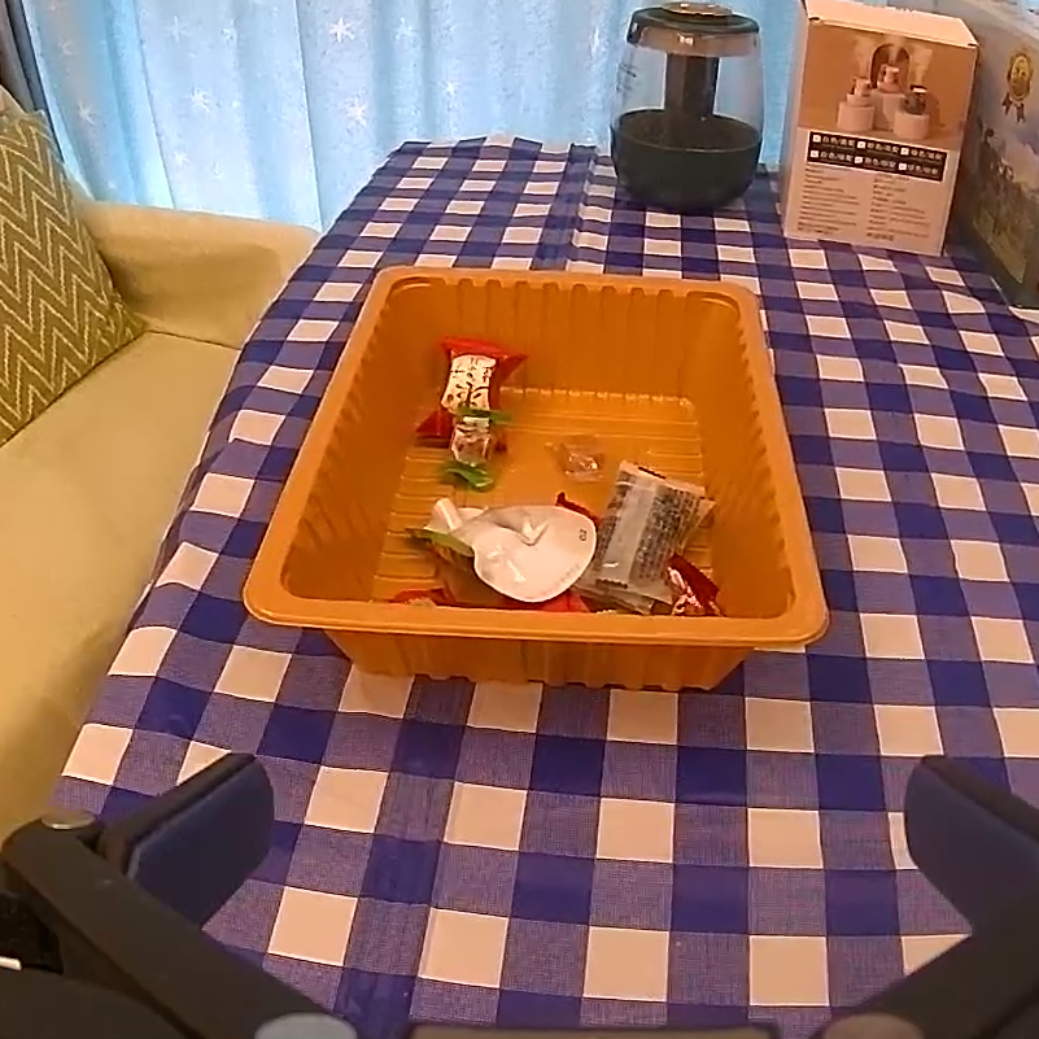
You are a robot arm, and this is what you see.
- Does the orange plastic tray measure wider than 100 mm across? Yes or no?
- yes
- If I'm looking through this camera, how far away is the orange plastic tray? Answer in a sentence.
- Its depth is about 556 mm.
